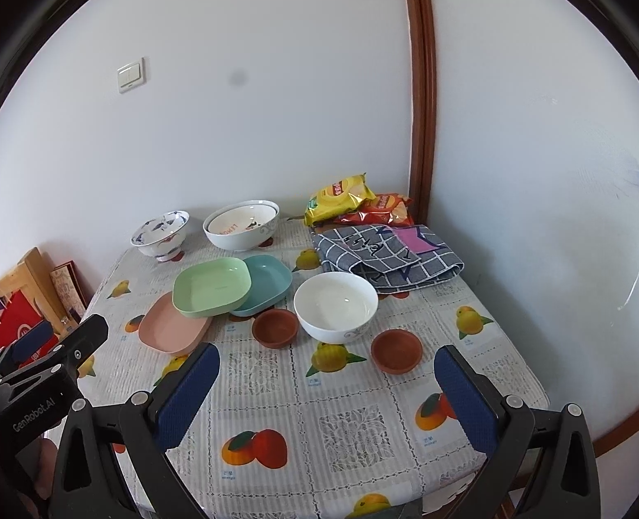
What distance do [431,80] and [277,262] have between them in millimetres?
646

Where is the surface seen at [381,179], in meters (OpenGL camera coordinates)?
(0.190, 0.250, -0.745)

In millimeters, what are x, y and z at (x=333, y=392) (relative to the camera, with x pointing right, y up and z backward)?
(17, -173, -295)

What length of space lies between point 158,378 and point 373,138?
0.768 m

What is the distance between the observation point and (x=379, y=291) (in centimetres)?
43.3

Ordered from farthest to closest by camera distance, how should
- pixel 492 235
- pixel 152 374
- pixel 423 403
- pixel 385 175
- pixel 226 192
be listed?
pixel 385 175, pixel 226 192, pixel 492 235, pixel 152 374, pixel 423 403

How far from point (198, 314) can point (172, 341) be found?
3.44 inches

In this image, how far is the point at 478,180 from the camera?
503 millimetres

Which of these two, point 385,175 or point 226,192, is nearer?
point 226,192

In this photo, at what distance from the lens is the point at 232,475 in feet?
0.660

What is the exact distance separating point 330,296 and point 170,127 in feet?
2.004

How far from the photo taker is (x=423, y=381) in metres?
0.295

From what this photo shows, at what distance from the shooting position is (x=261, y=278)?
488 mm

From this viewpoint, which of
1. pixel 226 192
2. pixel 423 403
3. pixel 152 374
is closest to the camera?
pixel 423 403

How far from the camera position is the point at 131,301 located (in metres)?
0.458

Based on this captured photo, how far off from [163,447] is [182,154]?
71.9 centimetres

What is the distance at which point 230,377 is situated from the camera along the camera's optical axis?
32.1 centimetres

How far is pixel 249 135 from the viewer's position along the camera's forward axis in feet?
1.980

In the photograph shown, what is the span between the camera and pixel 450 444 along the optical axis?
215mm

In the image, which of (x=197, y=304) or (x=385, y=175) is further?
(x=385, y=175)

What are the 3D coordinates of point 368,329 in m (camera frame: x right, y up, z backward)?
(0.077, -0.109, -0.381)

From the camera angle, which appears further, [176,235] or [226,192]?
[226,192]

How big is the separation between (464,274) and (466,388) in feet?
2.119
